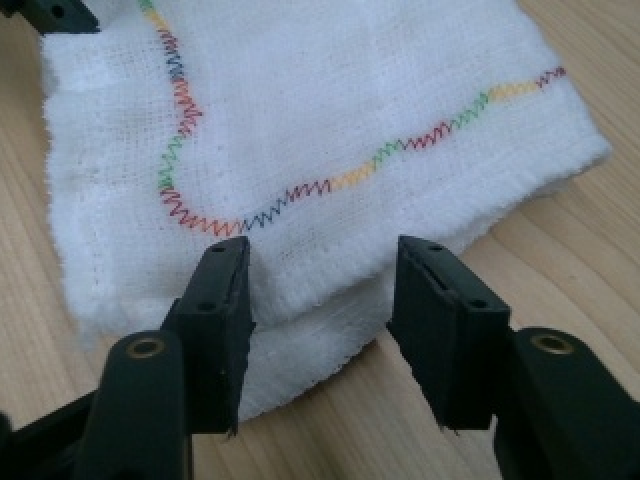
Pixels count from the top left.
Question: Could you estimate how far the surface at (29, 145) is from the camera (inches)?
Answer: I'd estimate 5.0 in.

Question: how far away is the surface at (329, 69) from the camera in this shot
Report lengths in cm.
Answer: 12.2 cm, roughly.

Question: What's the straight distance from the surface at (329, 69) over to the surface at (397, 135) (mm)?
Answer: Estimated: 27 mm.

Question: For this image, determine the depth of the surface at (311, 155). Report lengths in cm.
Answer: I'd estimate 11.5 cm.

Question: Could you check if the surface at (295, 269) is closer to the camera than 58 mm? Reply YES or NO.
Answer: NO

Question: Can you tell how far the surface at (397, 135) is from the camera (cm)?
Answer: Depth: 12.0 cm.

